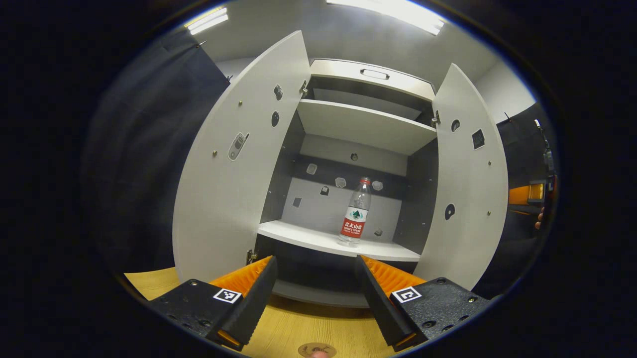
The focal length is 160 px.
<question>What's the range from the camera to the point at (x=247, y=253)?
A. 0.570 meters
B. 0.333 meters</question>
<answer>B</answer>
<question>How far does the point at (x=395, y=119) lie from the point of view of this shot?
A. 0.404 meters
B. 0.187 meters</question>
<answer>A</answer>
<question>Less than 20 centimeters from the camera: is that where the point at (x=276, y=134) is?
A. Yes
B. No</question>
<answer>B</answer>
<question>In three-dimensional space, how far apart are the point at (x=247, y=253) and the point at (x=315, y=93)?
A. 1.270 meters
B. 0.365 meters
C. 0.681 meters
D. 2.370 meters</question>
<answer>C</answer>
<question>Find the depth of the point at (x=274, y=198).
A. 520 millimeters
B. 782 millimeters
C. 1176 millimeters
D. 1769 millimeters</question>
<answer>A</answer>
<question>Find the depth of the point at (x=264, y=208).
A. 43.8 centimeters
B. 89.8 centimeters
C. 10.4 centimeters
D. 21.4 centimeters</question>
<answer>A</answer>
